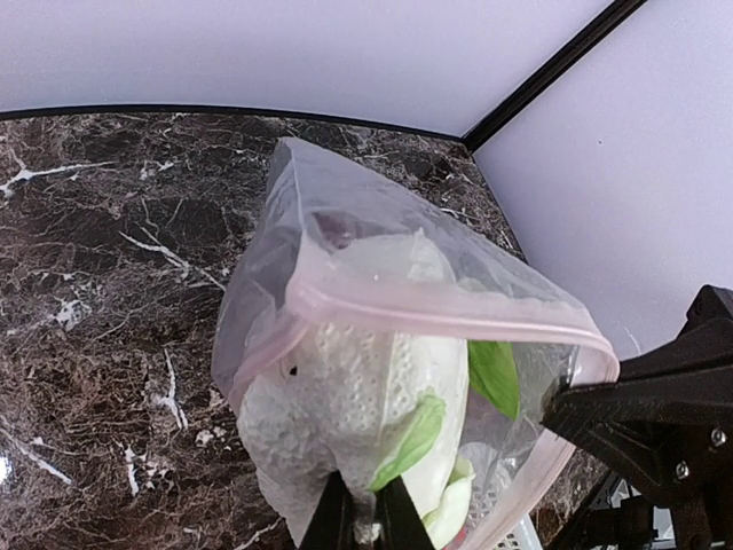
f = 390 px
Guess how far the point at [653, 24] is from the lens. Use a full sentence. The depth at the point at [653, 24] is 45.7 cm.
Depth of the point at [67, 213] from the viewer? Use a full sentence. Measured from the camera, the point at [67, 213] is 30.4 cm away.
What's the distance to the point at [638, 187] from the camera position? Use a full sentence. The camera sees the point at [638, 187] at a depth of 55.4 cm.
